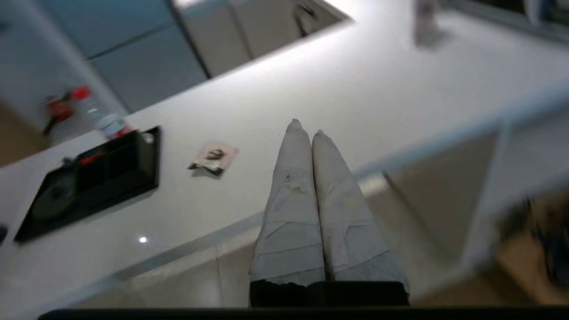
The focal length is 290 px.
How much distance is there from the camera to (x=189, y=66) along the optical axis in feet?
6.636

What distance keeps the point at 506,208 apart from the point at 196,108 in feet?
3.416

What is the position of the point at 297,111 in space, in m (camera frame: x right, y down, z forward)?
(0.025, -0.126, 0.716)

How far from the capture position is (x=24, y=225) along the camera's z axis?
0.699 m

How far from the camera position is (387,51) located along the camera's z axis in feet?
2.573

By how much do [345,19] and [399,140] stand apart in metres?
0.663

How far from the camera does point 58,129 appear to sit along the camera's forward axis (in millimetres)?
3069

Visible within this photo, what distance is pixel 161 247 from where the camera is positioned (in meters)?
0.553

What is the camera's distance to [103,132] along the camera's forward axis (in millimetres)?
698

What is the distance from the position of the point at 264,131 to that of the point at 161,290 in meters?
1.208

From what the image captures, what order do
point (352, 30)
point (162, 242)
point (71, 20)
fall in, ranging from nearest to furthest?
point (162, 242) < point (352, 30) < point (71, 20)

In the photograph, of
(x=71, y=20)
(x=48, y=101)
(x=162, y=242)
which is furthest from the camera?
(x=48, y=101)

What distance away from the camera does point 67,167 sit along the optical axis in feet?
2.687

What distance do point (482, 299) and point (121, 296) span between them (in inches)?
65.84

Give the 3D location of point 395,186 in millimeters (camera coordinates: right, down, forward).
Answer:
(553, 122, 1471)

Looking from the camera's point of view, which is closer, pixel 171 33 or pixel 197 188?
pixel 197 188

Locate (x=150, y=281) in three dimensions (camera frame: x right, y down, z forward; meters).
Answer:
(-0.722, 0.629, 1.517)

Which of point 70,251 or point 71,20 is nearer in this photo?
point 70,251

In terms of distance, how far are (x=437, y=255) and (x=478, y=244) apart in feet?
0.630

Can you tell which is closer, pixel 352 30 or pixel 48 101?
pixel 352 30

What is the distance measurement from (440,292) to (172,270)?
1.274 meters

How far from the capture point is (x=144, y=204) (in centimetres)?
64.6

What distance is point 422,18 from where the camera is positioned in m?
0.748
